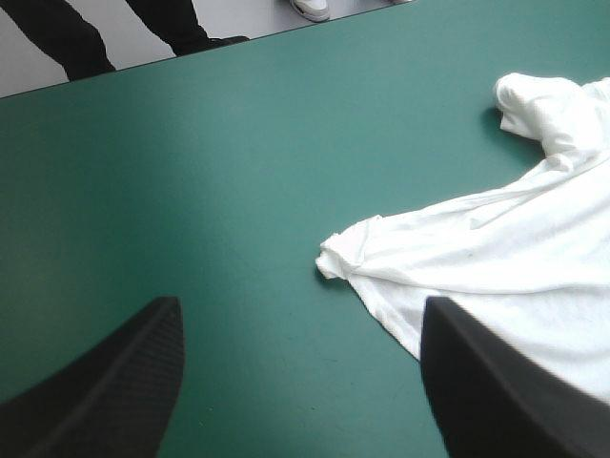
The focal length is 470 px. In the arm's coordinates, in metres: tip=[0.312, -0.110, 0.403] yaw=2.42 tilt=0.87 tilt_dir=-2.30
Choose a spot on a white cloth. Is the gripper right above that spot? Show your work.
White cloth: pixel (518, 252)
Where the gripper would land: (304, 428)
Offset right in the picture ≈ 0.217 m
Offset up in the picture ≈ 0.155 m
Picture right, in the arm's axes = (cos(yaw), sin(yaw)) = (cos(2.42), sin(2.42)) = (-0.751, 0.661)
Picture up, in the arm's axes = (-sin(yaw), cos(yaw)) = (-0.661, -0.751)
Move = offset right * picture right + offset up * picture up = 0.217 * (-0.751, 0.661) + 0.155 * (-0.661, -0.751) = (-0.265, 0.027) m
Target = tip + move = (0.312, -0.110) + (-0.265, 0.027) = (0.047, -0.083) m
Length of the move = sqrt((-0.265)^2 + 0.027^2) = 0.266 m
Lined up (within 0.02 m)? 0.266 >= 0.02, so no
